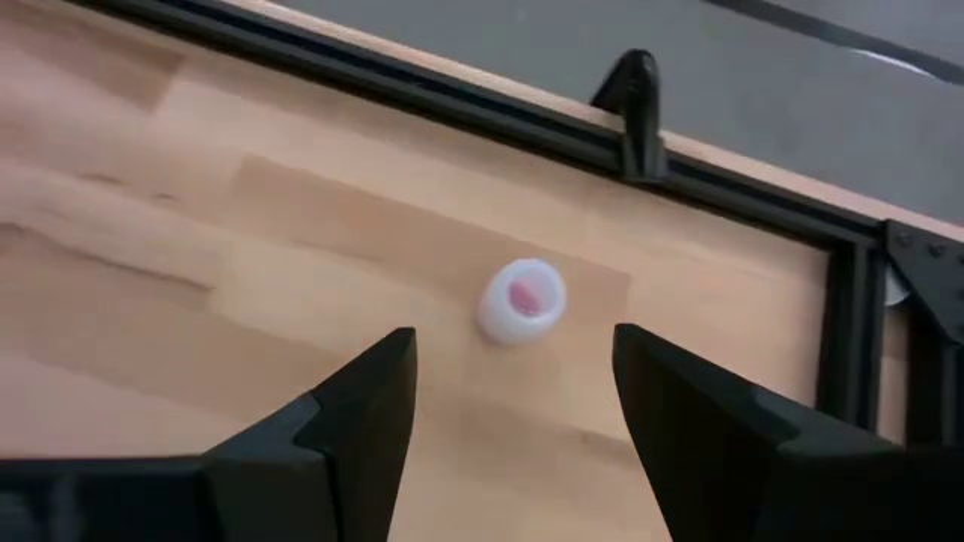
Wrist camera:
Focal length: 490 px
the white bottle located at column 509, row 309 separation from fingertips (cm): 12.5
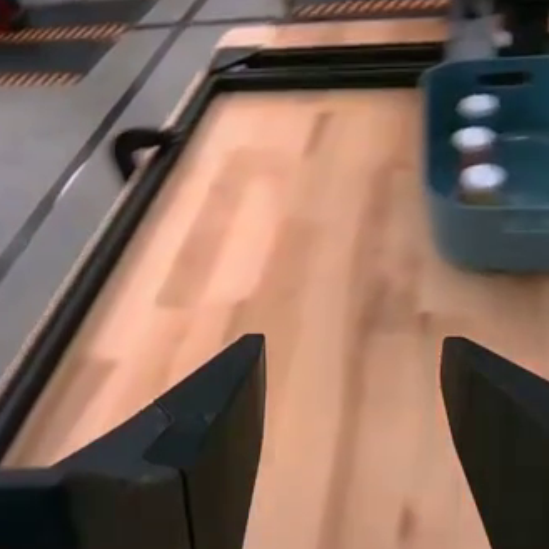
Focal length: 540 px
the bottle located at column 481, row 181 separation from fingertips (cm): 33.9
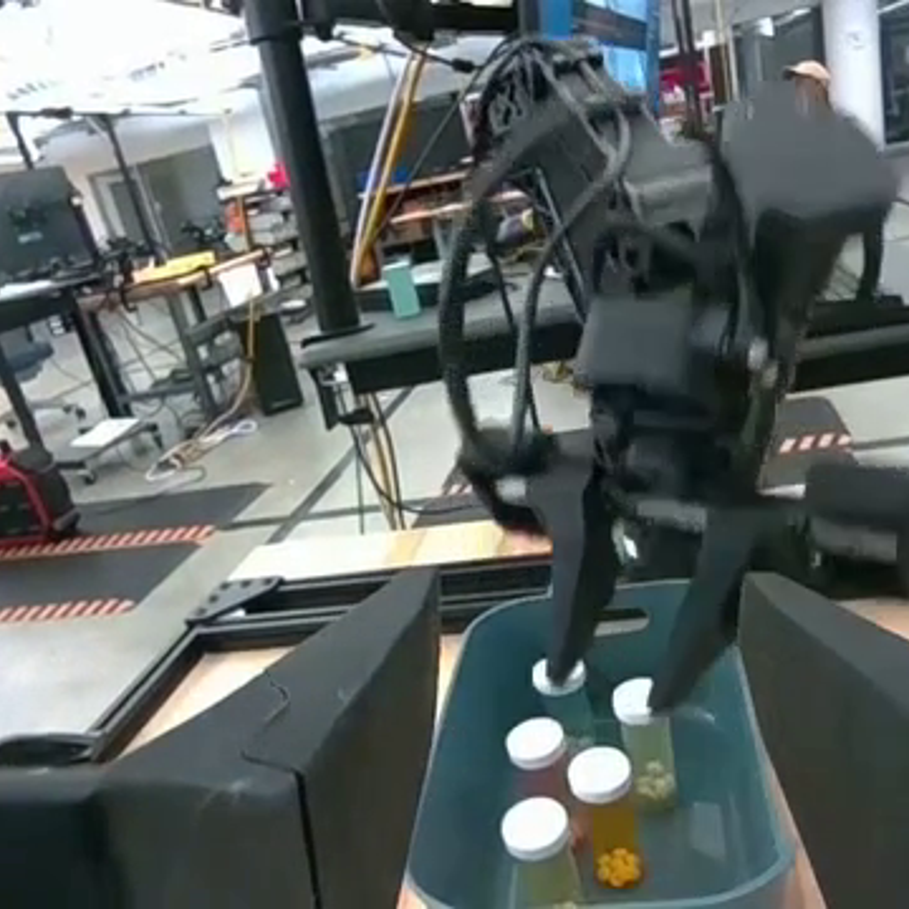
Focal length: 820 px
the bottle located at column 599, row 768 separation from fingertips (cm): 27.5
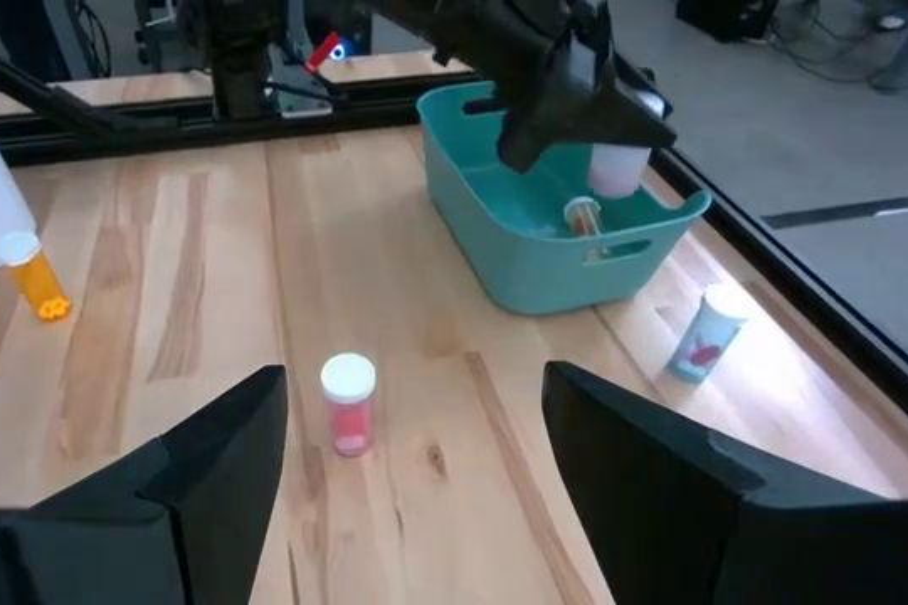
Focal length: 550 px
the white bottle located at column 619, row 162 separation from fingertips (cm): 29.3
